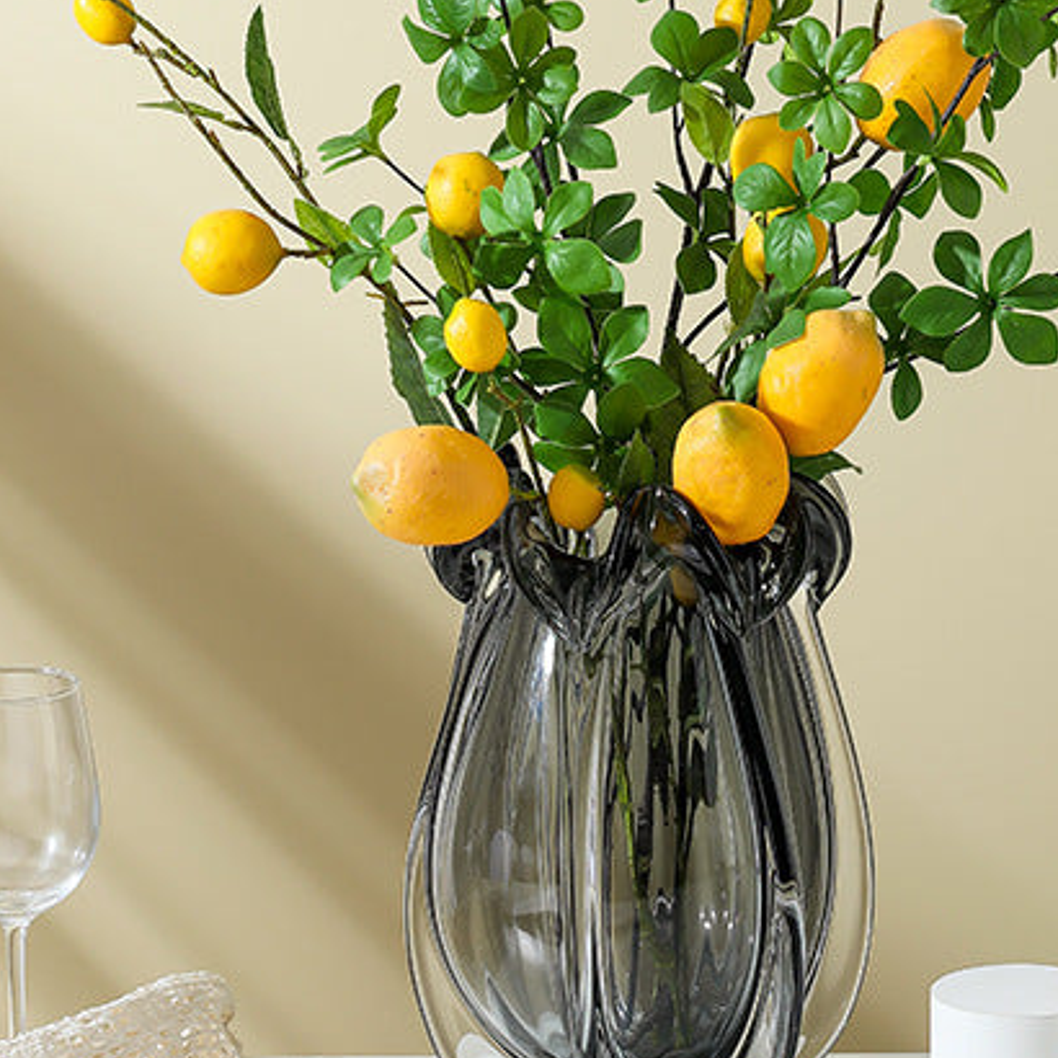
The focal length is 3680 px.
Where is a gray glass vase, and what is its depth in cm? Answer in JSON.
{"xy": [641, 824], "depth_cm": 166.7}
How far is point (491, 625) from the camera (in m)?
1.721
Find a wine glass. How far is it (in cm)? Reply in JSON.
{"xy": [14, 801], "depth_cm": 173.3}
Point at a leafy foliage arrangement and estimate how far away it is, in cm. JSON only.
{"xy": [775, 27], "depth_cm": 168.2}
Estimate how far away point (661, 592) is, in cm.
167.7
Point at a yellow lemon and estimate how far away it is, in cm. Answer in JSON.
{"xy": [821, 380], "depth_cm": 161.6}
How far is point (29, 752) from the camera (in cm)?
173.5
